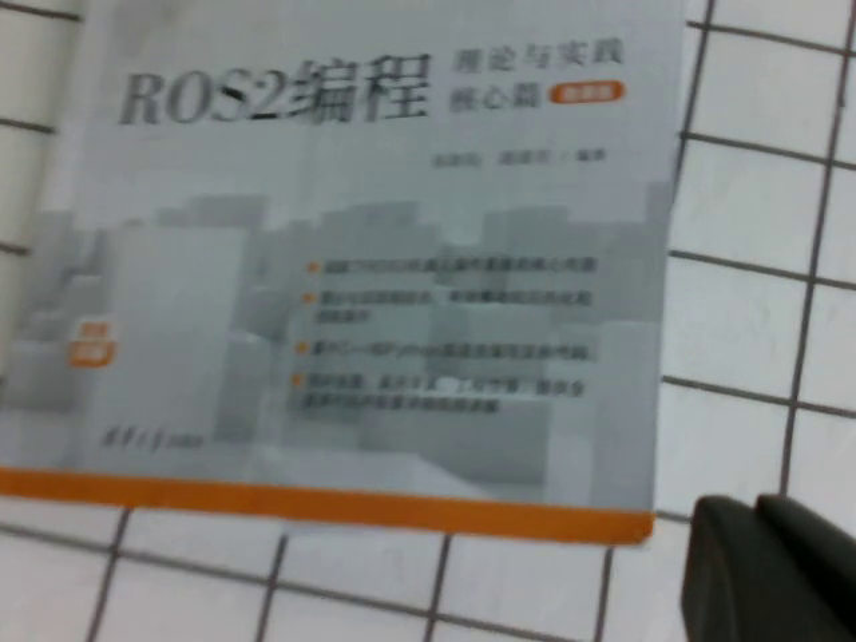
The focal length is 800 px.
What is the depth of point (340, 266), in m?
0.244
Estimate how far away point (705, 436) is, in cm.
25.1
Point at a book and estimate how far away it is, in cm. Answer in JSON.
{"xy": [343, 281], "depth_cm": 24.3}
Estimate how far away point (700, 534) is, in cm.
10.6
